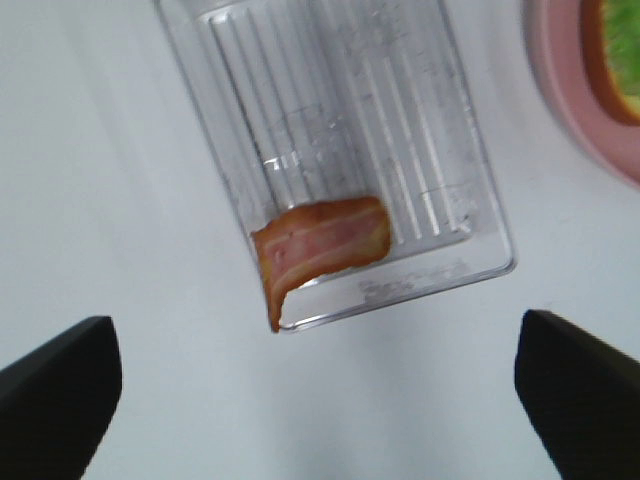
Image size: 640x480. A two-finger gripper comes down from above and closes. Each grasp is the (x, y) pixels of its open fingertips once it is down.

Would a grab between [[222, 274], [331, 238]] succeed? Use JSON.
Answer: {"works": true}

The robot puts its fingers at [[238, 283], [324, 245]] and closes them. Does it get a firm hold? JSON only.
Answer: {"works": true}

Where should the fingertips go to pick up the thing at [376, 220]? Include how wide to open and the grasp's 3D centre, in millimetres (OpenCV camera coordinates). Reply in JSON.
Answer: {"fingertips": [[231, 280], [320, 285]], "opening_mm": 50, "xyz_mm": [-24, 37, 280]}

